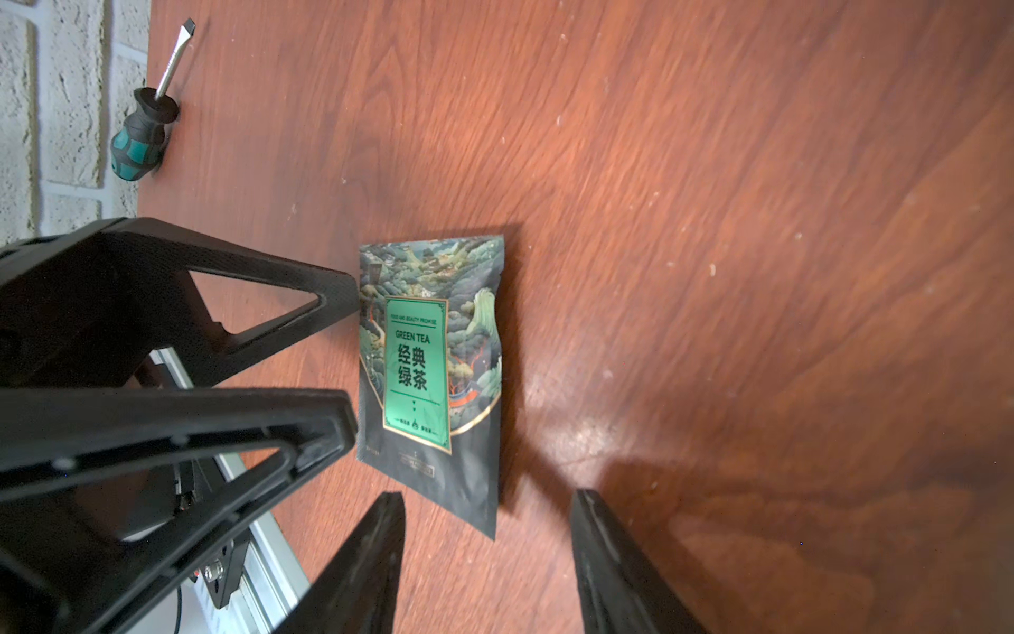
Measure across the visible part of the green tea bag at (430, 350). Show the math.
Actual size ≈ 8.8 cm
Endpoints: (428, 497), (432, 241)
Size in pixels = √((432 − 428)² + (497 − 241)²) = 256 px
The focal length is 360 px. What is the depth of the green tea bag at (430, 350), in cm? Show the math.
Distance = focal length × actual size ÷ size in pixels = 360 × 8.8 ÷ 256 = 12.4 cm
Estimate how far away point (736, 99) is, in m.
0.08
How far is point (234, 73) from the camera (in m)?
0.22
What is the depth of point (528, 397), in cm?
11.1
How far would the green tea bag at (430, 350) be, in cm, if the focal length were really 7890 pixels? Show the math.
Distance = focal length × actual size ÷ size in pixels = 7890 × 8.8 ÷ 256 = 271.2 cm
